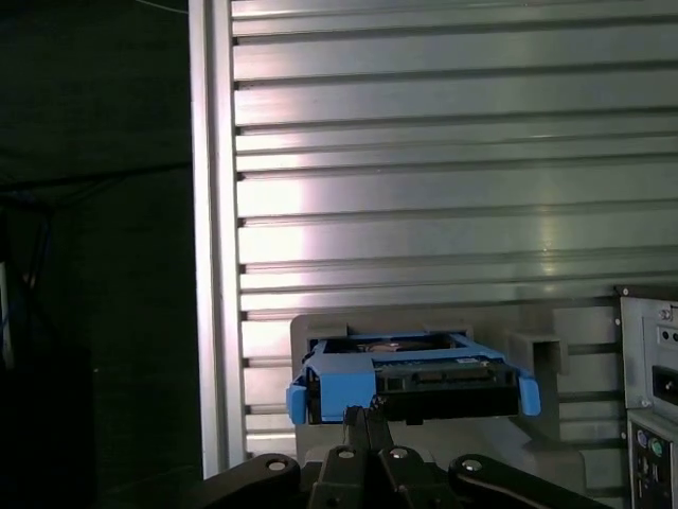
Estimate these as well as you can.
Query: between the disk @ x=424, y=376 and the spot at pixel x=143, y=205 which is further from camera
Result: the spot at pixel x=143, y=205
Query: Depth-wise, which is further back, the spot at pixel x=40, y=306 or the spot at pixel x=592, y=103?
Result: the spot at pixel x=40, y=306
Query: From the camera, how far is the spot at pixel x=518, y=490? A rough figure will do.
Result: 10 centimeters
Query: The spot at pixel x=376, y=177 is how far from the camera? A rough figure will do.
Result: 35 centimeters
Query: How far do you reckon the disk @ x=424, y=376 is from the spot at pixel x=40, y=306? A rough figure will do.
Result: 123 centimeters
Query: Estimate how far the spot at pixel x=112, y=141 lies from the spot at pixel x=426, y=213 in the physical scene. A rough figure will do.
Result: 112 centimeters
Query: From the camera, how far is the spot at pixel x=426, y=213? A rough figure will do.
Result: 35 centimeters
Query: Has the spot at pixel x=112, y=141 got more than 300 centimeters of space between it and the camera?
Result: no
